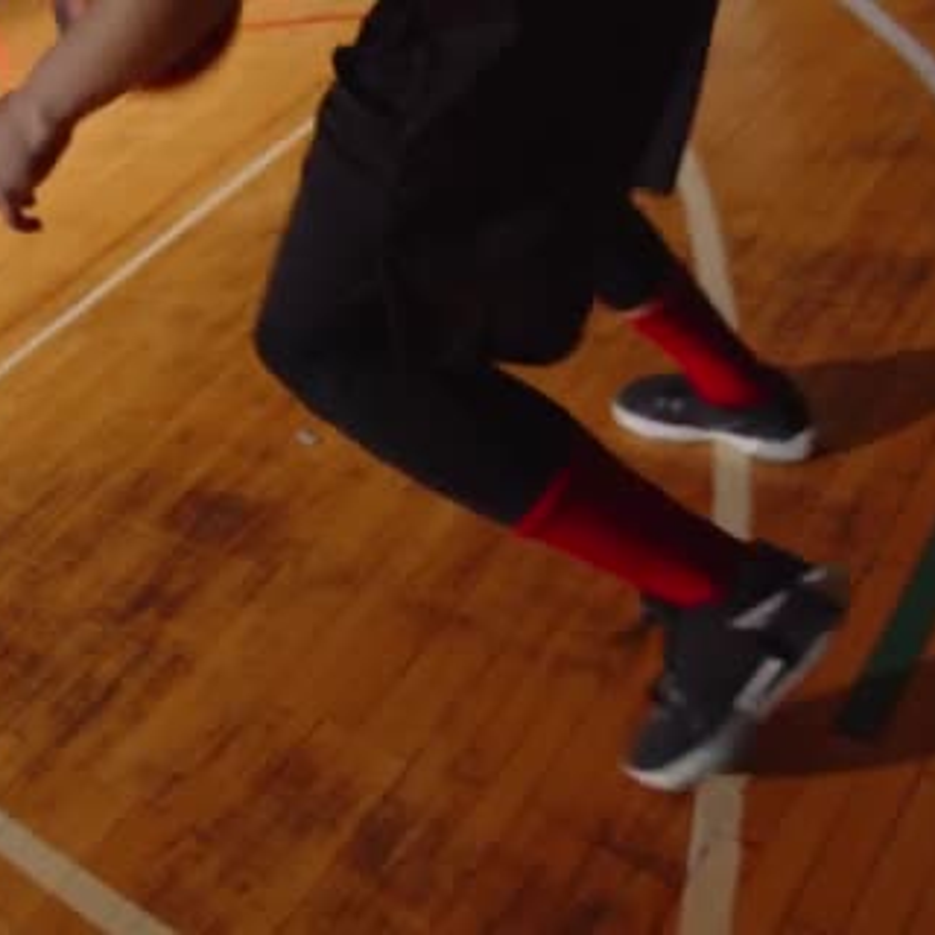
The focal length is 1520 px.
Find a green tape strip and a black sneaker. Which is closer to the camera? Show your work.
Green tape strip: pixel (918, 612), depth: about 171.7 cm
Black sneaker: pixel (731, 667), depth: about 154.9 cm
Depths: 154.9 < 171.7
Closer to the camera: black sneaker
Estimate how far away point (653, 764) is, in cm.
161.8
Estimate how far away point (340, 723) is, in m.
1.840
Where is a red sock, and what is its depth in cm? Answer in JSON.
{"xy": [632, 530], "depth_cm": 145.0}
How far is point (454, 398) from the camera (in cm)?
135.5
